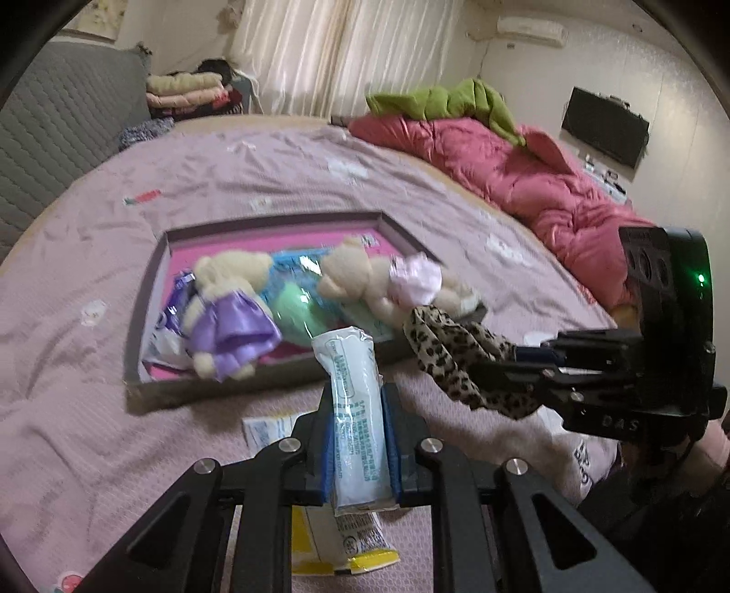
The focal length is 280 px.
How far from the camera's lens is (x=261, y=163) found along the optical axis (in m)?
0.507

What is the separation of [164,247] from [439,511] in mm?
347

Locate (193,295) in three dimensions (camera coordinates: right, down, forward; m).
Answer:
(-0.128, -0.018, 0.185)

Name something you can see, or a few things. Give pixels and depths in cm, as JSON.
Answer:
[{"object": "green blanket", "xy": [437, 100], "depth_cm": 81.9}, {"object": "cloth", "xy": [456, 360], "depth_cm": 15.3}, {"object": "purple dress", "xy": [227, 314], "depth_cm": 14.6}, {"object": "yellow-edged packet", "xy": [346, 548], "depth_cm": 11.2}, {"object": "shallow box", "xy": [269, 224], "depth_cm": 32.9}, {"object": "white tissue pack", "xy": [358, 410], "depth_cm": 9.6}]

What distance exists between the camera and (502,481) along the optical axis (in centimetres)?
6.2

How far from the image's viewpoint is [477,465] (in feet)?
0.237

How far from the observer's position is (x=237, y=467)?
71mm

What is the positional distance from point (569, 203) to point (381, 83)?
2626 millimetres

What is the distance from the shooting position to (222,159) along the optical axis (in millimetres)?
500

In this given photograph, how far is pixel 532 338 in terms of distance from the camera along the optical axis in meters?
0.288

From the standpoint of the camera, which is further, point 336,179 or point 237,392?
point 336,179

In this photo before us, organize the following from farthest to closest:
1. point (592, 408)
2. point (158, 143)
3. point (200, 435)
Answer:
point (158, 143)
point (200, 435)
point (592, 408)

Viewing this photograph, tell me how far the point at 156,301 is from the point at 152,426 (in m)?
0.132

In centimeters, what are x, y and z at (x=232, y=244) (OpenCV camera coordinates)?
(-15.9, -9.1, 30.7)

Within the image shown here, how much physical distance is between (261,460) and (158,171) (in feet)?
2.126

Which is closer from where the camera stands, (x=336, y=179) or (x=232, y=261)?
(x=232, y=261)

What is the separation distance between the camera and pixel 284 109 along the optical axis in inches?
79.89

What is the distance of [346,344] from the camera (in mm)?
116
